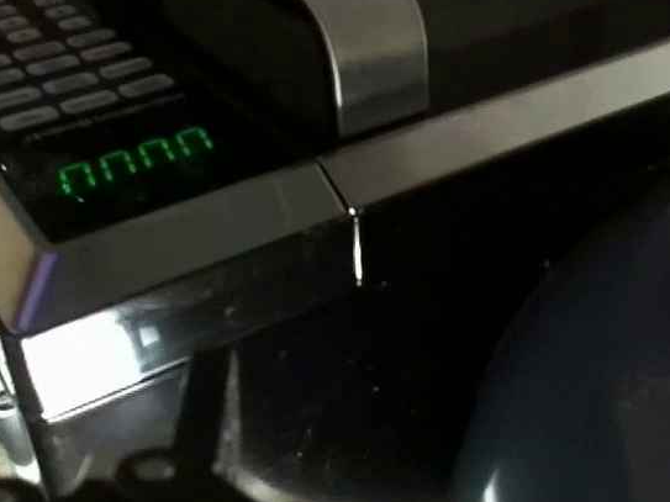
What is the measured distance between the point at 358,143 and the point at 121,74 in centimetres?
9.1

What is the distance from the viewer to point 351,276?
24.4cm

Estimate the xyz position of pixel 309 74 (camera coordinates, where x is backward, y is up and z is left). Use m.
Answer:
(-0.250, 0.048, 0.007)

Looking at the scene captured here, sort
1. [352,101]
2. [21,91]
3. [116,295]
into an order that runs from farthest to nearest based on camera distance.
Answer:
[21,91] → [352,101] → [116,295]

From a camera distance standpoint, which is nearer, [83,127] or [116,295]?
[116,295]

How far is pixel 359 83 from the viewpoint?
24.6 cm

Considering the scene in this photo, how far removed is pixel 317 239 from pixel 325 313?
2.4cm

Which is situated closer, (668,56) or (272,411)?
(272,411)

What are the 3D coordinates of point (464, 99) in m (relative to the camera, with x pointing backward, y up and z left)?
(-0.274, 0.045, -0.039)

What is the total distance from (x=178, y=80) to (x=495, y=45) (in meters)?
0.106

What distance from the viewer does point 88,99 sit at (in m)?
0.279

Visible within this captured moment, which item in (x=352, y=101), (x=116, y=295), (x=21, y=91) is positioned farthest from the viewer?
(x=21, y=91)

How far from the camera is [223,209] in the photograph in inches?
9.02

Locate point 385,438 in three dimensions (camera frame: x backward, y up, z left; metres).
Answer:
(-0.287, -0.060, -0.016)

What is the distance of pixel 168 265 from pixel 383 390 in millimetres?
90

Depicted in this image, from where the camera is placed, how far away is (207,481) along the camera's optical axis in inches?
4.40

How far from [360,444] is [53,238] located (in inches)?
4.61

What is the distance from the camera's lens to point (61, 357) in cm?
20.4

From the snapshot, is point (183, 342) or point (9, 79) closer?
point (183, 342)

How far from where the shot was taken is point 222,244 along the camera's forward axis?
0.723ft

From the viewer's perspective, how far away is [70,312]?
20.2cm

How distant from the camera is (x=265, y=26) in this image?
0.266 meters

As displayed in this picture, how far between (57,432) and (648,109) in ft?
0.651
